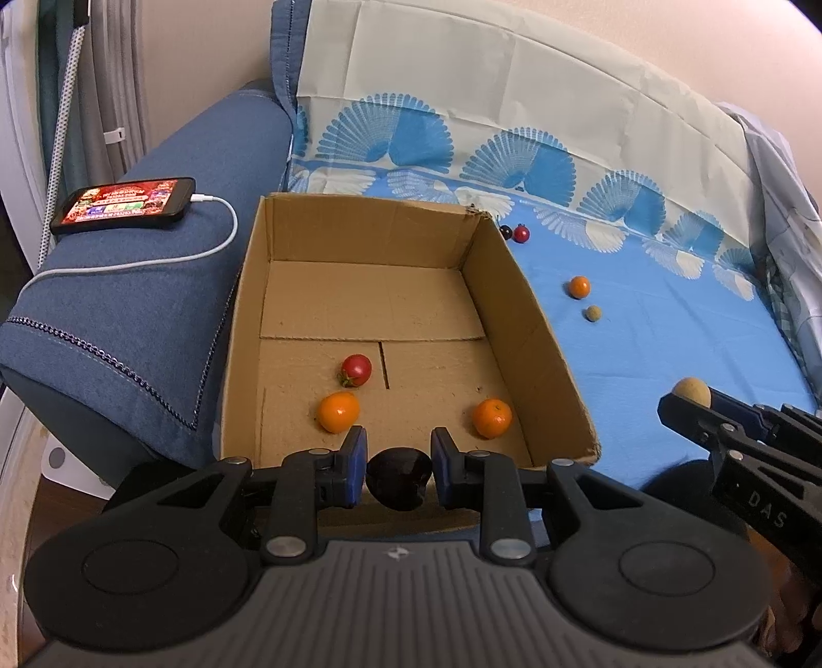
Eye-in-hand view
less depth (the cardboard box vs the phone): The phone
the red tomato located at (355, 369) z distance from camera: 15 inches
